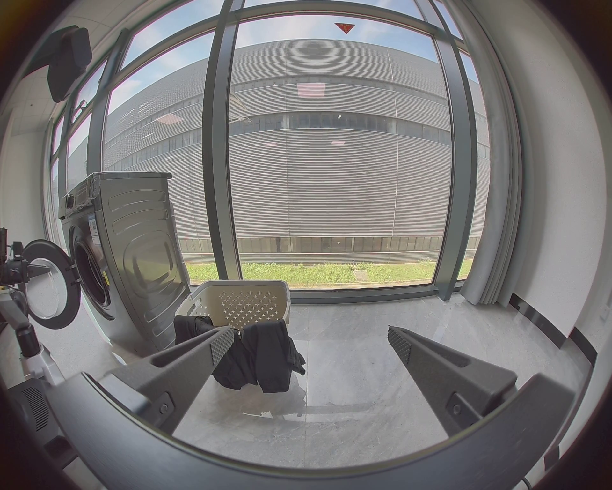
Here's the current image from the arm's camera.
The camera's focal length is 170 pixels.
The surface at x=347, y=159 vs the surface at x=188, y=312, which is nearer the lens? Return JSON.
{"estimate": "surface at x=188, y=312"}
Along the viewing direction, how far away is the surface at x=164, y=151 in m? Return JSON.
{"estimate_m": 0.819}
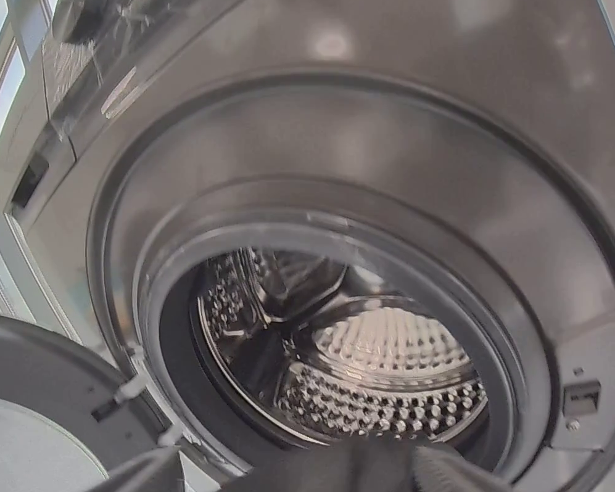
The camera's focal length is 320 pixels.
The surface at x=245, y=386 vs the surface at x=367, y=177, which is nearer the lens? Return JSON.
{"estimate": "surface at x=367, y=177"}
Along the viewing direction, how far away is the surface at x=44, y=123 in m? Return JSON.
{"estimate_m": 0.207}
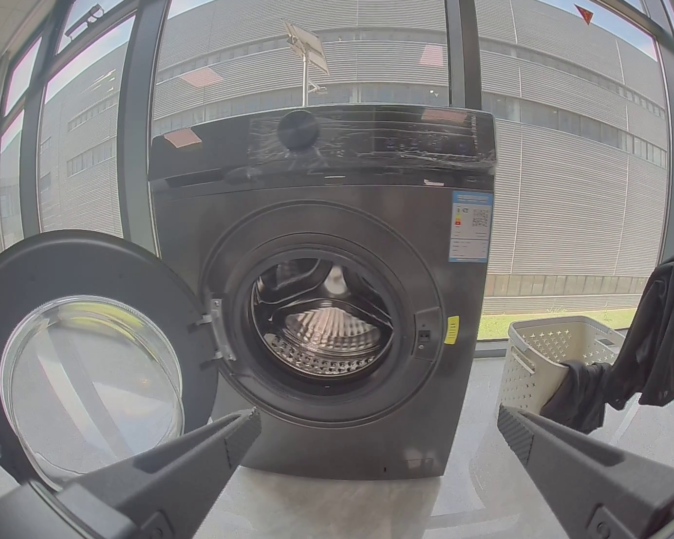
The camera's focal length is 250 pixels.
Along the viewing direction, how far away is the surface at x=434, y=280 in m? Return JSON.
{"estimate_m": 0.391}
